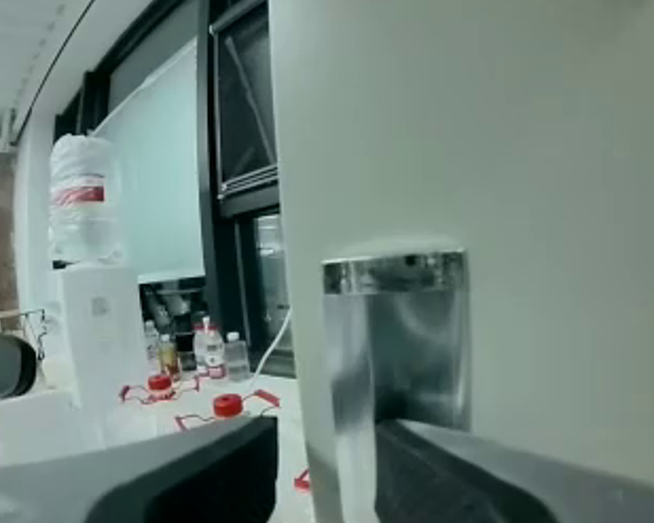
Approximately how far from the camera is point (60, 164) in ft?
2.98

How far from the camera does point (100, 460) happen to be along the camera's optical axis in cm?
6.2

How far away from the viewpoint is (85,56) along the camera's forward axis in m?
1.95

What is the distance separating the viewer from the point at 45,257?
254.5cm

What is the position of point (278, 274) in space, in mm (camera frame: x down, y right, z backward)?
(57, -217, -1409)

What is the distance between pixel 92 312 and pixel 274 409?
724 millimetres

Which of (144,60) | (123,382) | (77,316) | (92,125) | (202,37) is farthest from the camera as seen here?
(92,125)

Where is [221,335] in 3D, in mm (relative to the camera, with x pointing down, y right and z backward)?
(294, -419, -1216)

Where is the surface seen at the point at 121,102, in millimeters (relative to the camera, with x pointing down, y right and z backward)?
(-1194, -1546, -2016)

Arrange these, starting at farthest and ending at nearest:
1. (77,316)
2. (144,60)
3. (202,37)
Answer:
(144,60)
(202,37)
(77,316)

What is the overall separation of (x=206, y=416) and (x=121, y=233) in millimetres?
802

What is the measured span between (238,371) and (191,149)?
3.495ft

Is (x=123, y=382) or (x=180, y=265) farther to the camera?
(x=180, y=265)

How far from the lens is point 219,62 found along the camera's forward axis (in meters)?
1.23

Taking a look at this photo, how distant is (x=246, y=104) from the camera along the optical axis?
4.429 feet

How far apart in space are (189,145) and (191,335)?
915mm

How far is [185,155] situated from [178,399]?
3.899 feet

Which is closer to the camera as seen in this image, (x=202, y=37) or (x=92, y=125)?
(x=202, y=37)

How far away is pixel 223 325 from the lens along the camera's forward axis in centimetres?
124.3

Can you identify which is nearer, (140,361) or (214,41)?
(140,361)

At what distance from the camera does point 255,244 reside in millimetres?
1387

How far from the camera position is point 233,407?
0.63m

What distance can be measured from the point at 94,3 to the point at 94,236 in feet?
6.17
